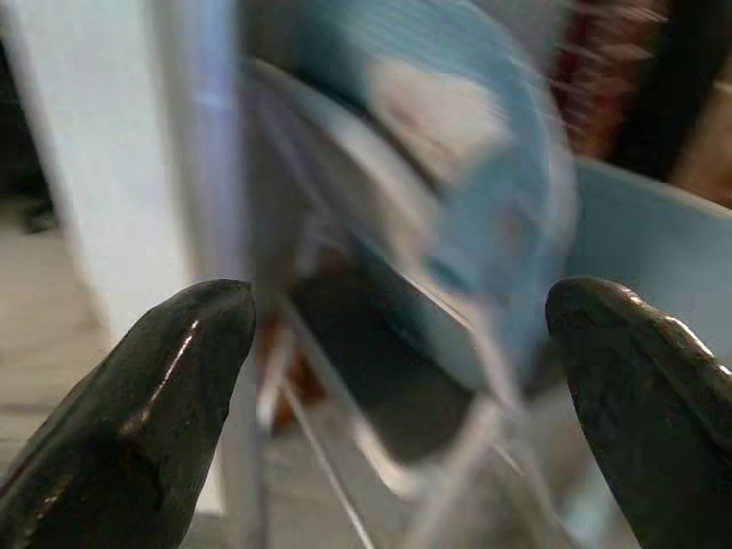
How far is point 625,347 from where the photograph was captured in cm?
7.4

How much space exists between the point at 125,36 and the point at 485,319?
0.885ft

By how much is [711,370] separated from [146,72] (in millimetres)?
269

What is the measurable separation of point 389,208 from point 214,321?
28.9 cm

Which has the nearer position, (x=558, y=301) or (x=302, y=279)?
(x=558, y=301)

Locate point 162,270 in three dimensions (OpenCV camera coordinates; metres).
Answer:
(-0.137, 0.001, 0.310)

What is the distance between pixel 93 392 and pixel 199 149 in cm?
21.4

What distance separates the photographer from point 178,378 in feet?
0.22

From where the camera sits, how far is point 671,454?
6.5cm

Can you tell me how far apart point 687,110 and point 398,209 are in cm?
77.9

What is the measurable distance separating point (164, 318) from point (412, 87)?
0.25m

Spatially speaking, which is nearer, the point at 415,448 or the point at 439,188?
the point at 439,188

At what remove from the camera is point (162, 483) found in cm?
6.3

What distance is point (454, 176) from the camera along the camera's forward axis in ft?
0.94

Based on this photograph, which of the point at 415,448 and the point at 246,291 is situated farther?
the point at 415,448

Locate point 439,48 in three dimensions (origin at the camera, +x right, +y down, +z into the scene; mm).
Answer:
(42, -125, 262)

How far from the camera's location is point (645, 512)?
0.07m

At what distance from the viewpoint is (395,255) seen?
1.320ft

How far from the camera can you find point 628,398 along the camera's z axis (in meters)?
0.07

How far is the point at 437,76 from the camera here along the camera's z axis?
0.887 ft

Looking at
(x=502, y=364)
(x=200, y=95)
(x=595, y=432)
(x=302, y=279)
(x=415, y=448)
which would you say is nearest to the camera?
(x=595, y=432)

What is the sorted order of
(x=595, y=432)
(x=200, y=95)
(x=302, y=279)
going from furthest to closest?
1. (x=302, y=279)
2. (x=200, y=95)
3. (x=595, y=432)

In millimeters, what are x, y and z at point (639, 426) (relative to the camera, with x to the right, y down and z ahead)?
(42, 24, 71)
